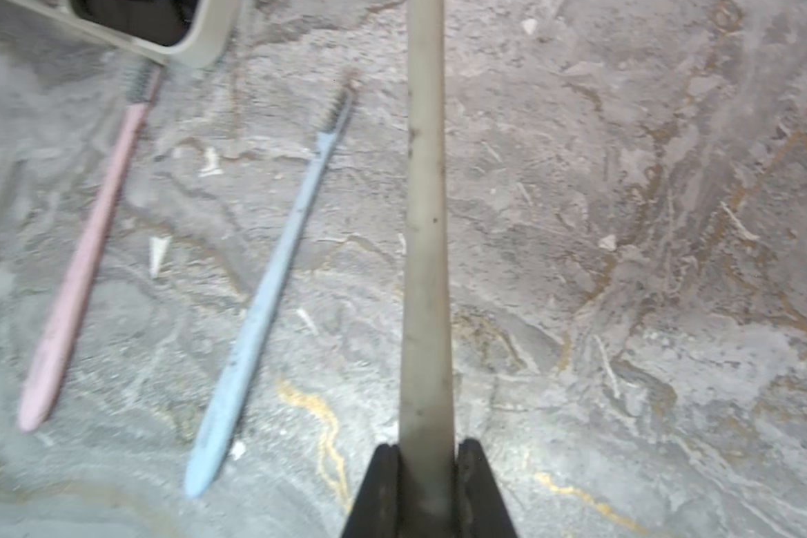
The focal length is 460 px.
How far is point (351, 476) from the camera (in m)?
0.203
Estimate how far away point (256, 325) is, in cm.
20.8
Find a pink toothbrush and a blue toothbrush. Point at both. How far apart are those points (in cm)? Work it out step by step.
Pink toothbrush: at (83, 257), depth ≈ 23.3 cm
Blue toothbrush: at (268, 293), depth ≈ 20.9 cm
Offset in the image plane ≈ 10.2 cm
Depth offset = 23.3 − 20.9 = 2.4 cm
Distance = √(offset in the image plane² + depth offset²) = √(10.2² + 2.4²) = 10.5 cm
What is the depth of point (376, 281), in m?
0.203
